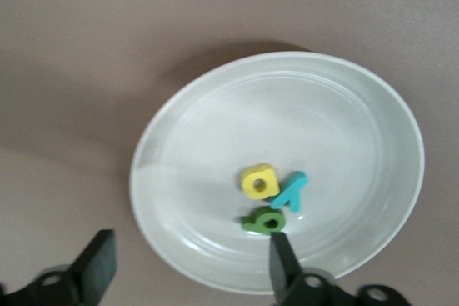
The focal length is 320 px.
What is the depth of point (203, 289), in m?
0.296
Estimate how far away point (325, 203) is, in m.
0.250
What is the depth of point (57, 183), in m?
0.245
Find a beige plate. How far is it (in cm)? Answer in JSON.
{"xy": [222, 133], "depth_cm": 22.2}
